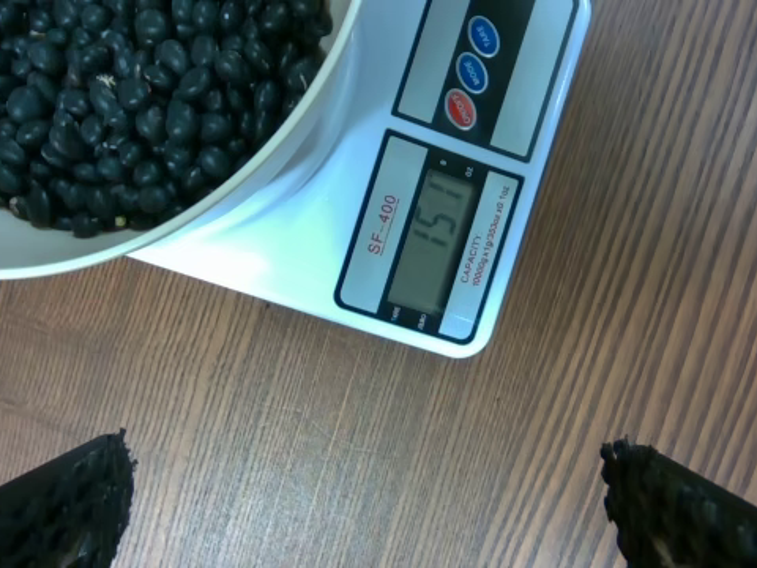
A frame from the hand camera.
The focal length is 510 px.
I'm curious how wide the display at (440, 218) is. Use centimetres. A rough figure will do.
Best guess: 2 centimetres.
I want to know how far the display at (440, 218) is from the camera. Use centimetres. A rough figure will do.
Around 19 centimetres.
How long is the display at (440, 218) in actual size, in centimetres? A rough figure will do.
Probably 5 centimetres.
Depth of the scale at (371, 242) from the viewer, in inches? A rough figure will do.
The depth is 7 inches.
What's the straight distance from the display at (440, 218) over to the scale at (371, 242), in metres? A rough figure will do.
~0.03 metres
